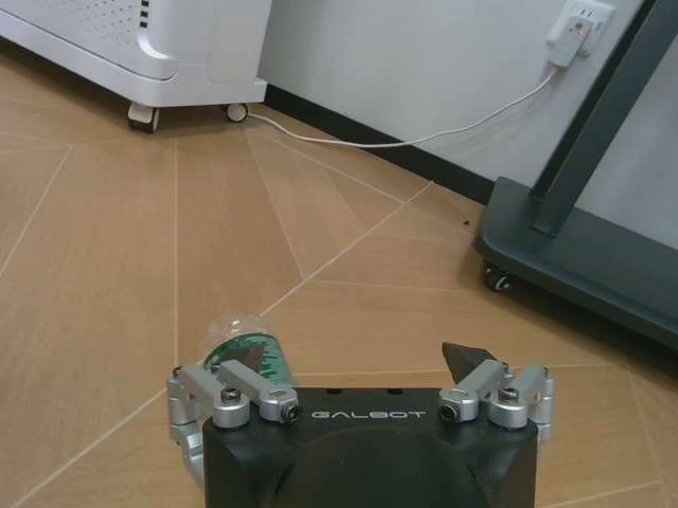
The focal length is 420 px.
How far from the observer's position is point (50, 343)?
1.003 ft

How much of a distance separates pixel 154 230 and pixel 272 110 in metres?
0.726

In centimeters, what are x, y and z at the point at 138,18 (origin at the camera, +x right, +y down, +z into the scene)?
(-28.0, -34.2, 58.9)

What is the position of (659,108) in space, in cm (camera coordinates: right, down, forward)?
(61.0, -27.8, 76.9)

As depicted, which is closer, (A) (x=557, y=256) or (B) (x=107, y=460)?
(B) (x=107, y=460)

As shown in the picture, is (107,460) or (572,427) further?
(572,427)

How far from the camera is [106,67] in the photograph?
2.109 ft

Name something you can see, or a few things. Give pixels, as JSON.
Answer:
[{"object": "bottle", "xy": [242, 345]}]

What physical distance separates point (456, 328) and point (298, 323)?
0.198 meters

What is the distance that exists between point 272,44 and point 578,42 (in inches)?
27.58

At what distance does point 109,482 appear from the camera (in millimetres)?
240

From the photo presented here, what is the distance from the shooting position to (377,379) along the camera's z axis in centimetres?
38.0

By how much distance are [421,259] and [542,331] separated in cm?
19.0

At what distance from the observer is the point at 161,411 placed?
11.34 inches

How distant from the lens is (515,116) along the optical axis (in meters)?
0.878

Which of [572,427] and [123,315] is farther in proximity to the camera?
[572,427]

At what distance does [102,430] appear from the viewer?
0.264 metres

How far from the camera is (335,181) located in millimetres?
793
